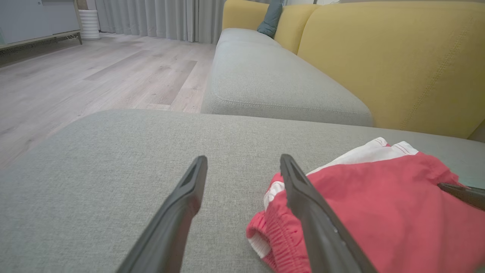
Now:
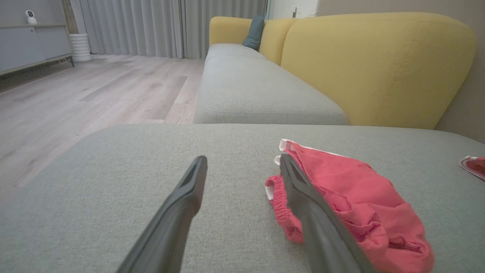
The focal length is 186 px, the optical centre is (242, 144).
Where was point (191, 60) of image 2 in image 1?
[202, 45]
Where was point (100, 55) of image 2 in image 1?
[109, 34]
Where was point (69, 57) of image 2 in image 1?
[77, 34]
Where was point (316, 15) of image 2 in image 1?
[341, 2]
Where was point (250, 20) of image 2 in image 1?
[267, 5]
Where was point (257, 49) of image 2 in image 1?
[273, 36]
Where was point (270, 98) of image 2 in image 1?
[289, 89]
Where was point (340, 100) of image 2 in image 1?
[365, 97]
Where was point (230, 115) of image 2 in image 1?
[243, 105]
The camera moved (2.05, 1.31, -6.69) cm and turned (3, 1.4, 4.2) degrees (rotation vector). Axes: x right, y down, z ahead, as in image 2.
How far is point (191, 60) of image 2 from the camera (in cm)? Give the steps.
Same point in image 1: (202, 45)
Lens distortion: small
Corrected for the turn = (202, 45) rotated by (-3, -1.4, -4.2) degrees = (192, 60)
Disparity in x = 192 - 191 = 1 px, too small to triangulate
Depth: about 318.5 cm
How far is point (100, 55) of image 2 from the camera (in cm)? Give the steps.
Same point in image 1: (109, 34)
Lens distortion: too large to triangulate
Depth: about 303.0 cm
